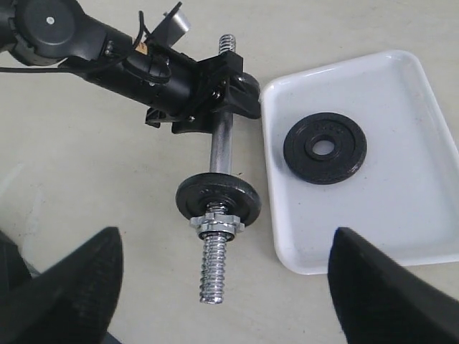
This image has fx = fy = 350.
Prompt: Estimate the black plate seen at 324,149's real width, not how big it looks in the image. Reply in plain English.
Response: Something like 9.1cm.

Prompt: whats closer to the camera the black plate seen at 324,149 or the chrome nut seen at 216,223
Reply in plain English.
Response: That's the chrome nut.

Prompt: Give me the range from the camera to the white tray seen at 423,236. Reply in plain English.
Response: Its depth is about 34.4cm.

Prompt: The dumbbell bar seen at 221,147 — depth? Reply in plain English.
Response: Depth: 34.0cm.

